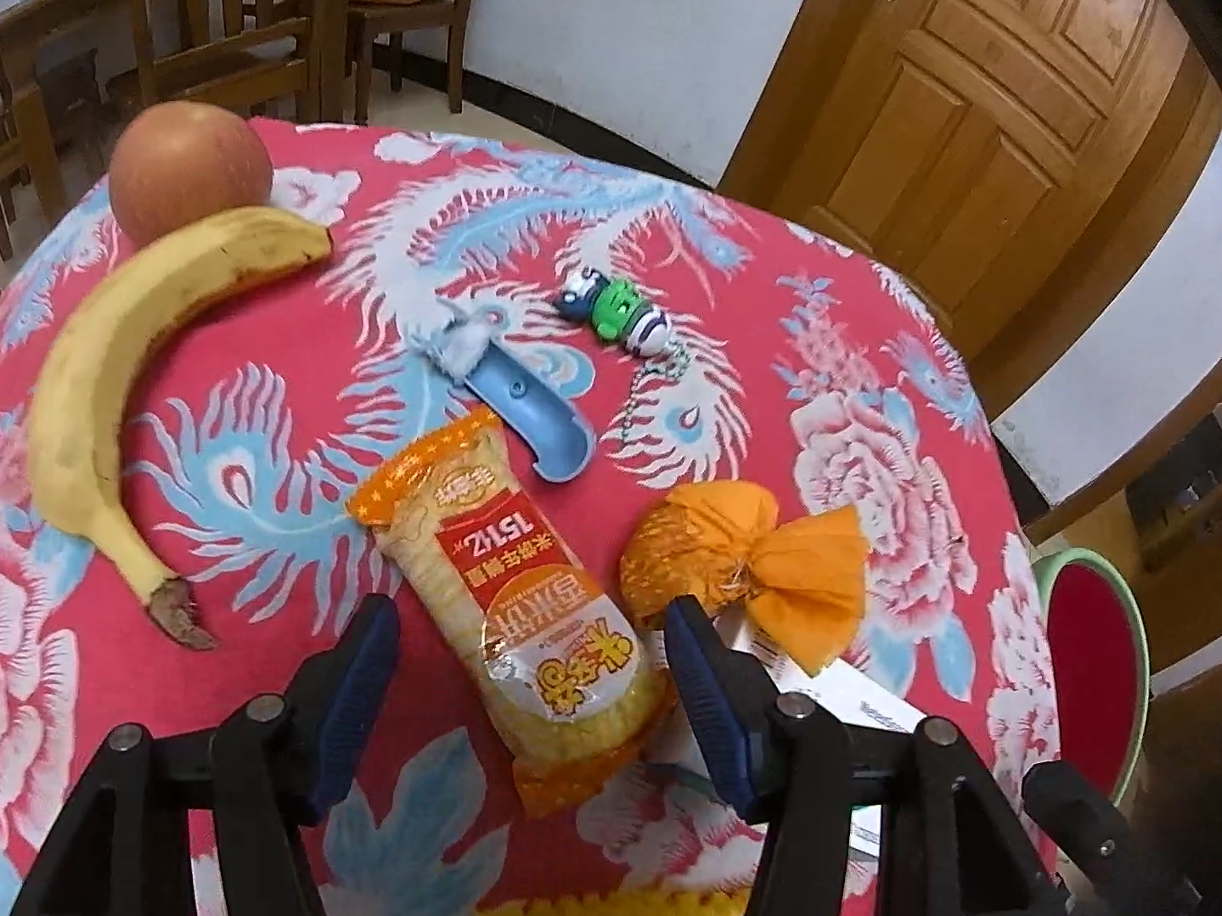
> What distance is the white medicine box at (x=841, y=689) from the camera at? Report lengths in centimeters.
Maybe 11.9 centimeters.
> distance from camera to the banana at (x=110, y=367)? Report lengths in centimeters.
Estimated at 11.5 centimeters.
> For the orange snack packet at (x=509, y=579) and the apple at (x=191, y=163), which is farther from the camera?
My answer is the apple.
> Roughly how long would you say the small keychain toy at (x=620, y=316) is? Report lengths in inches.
Approximately 1.9 inches.
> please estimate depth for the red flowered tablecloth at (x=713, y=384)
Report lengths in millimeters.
Somewhere near 195 millimeters.
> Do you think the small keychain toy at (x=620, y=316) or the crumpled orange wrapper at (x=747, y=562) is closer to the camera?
The crumpled orange wrapper, it seems.
